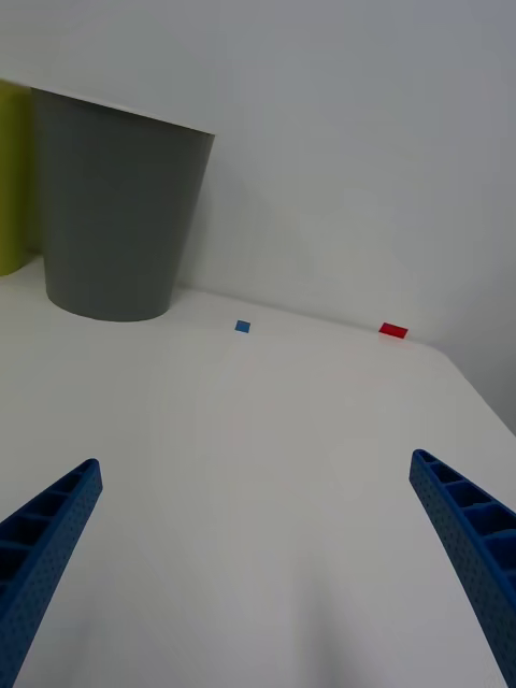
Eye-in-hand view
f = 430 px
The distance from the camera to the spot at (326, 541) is 27.6 cm.
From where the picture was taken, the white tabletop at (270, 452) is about 35.7 cm away.
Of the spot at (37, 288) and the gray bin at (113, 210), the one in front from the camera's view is the gray bin at (113, 210).
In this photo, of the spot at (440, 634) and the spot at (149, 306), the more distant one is the spot at (149, 306).
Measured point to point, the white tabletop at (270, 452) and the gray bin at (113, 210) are 30.4 cm apart.
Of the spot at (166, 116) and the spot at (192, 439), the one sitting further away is the spot at (166, 116).
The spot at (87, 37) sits 54.1 cm from the camera.
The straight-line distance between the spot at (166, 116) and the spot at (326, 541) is 55.3 cm.
